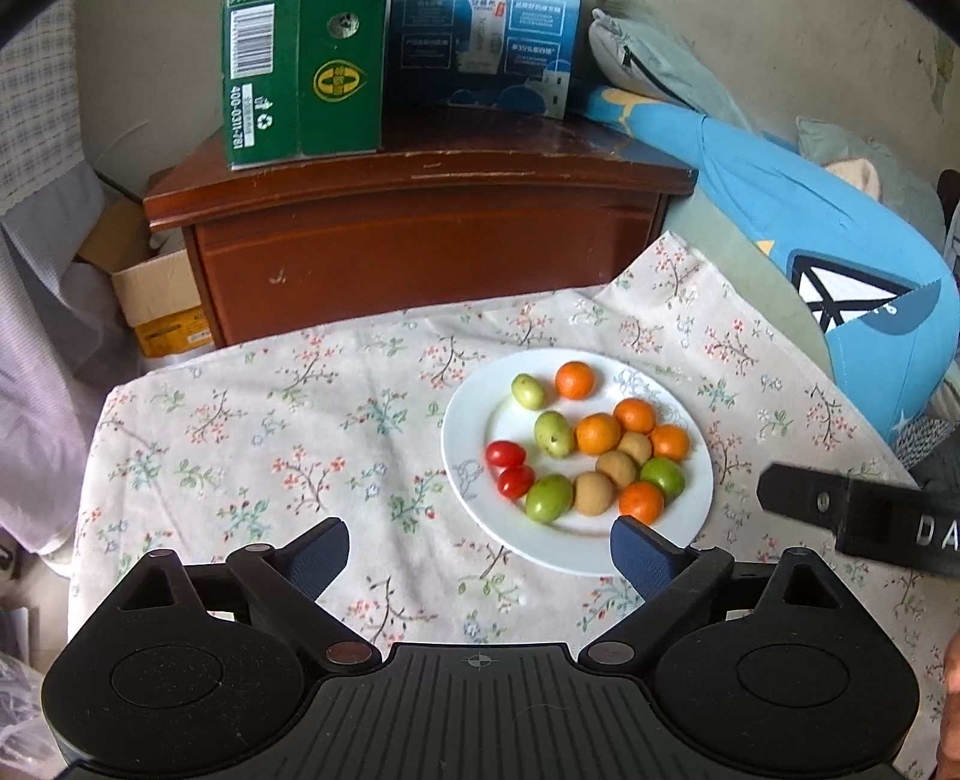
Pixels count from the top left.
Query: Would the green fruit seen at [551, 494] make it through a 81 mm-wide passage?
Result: yes
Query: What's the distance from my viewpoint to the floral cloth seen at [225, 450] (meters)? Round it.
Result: Roughly 0.30 m from the viewpoint.
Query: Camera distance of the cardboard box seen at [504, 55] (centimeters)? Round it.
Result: 42 cm from the camera.
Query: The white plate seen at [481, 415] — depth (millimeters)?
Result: Looks like 333 mm.
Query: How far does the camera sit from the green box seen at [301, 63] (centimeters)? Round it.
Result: Approximately 21 cm.
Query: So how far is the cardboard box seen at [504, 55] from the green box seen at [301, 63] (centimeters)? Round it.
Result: They're about 33 cm apart.
